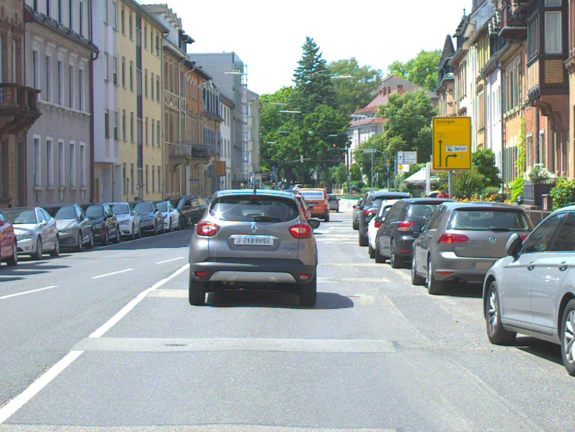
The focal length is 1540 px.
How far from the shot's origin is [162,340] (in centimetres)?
1534

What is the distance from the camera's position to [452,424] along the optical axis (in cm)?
1007

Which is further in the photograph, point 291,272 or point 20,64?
point 20,64

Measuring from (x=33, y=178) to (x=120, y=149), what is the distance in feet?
49.3

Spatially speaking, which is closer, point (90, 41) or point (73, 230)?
point (73, 230)

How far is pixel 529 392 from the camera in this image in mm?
11680

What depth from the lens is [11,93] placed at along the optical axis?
52.8 meters

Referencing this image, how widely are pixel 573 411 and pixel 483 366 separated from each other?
2.76 m

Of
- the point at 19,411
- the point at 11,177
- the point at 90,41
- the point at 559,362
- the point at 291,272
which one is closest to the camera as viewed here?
the point at 19,411

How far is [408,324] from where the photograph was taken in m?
17.7

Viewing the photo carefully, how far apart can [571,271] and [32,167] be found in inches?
1779

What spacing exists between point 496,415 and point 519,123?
2449 inches

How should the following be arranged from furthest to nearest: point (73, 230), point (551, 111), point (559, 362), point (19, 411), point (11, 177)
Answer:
point (551, 111) > point (11, 177) > point (73, 230) > point (559, 362) > point (19, 411)

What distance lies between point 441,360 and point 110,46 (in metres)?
58.2

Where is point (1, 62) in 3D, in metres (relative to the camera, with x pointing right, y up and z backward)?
(-9.66, 5.14, -52.06)

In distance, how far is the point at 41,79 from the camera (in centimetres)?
5735

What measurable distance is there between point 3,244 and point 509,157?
3988 centimetres

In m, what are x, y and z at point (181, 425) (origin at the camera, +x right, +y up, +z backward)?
(-0.68, -1.33, -9.89)

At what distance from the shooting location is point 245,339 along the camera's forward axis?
15341 millimetres

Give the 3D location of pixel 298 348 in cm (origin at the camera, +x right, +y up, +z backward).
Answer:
(10, -124, -1463)

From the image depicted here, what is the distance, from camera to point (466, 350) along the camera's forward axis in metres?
14.8

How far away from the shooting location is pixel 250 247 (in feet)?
66.0

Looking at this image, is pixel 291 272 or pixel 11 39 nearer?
pixel 291 272
